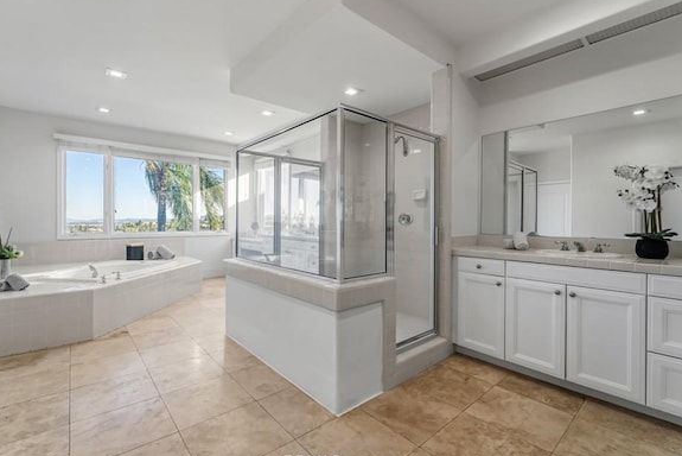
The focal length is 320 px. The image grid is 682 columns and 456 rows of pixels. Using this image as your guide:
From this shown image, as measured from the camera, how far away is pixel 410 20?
2.21 meters

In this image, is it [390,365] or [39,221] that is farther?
[39,221]

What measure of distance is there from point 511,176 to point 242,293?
2.54 metres

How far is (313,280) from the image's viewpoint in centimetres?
204

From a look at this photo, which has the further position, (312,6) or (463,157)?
(463,157)

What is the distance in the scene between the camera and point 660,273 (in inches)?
70.9

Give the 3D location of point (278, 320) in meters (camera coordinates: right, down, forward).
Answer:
(-0.46, 0.66, 2.34)

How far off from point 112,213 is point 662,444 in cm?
609

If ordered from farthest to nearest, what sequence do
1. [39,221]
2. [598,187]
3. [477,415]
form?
1. [39,221]
2. [598,187]
3. [477,415]

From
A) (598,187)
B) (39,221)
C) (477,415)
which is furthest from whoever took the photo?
(39,221)

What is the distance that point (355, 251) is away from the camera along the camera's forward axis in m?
2.06

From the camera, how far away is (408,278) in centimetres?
276

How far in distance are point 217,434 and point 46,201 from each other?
14.6 feet

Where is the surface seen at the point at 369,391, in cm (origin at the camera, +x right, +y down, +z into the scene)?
(17, 100, 203)

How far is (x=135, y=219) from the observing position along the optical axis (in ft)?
16.5

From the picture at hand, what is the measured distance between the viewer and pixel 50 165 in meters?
4.24

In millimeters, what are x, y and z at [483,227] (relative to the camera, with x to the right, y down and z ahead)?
(1287, -10, 2961)

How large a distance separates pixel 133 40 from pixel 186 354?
255cm

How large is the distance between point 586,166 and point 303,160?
219 centimetres

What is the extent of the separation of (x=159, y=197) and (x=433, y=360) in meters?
4.88

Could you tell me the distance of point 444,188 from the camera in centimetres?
267

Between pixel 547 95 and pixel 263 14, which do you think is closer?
pixel 263 14

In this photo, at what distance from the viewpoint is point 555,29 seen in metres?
2.14
